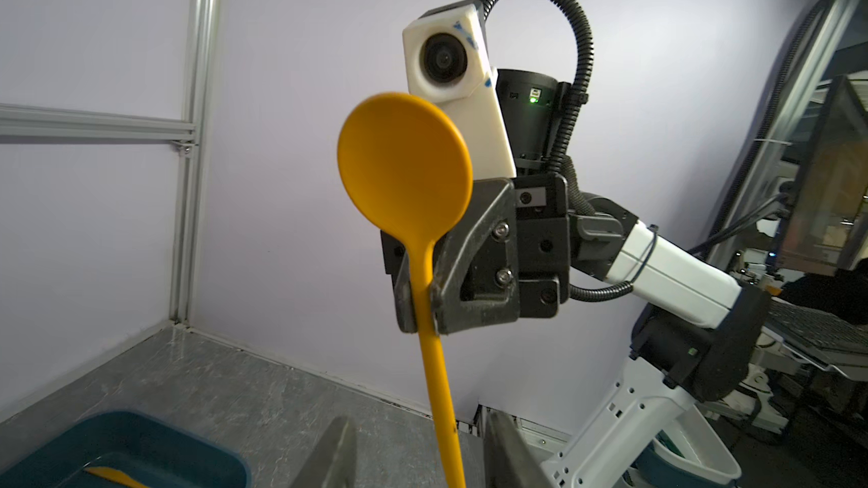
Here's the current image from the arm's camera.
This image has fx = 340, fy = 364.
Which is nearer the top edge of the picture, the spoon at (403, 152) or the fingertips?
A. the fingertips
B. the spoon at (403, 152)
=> B
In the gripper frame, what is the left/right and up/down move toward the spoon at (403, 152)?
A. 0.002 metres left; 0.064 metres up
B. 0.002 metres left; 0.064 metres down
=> A
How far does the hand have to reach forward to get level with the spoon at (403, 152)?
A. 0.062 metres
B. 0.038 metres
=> B
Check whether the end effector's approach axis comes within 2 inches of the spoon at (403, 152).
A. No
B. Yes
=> A
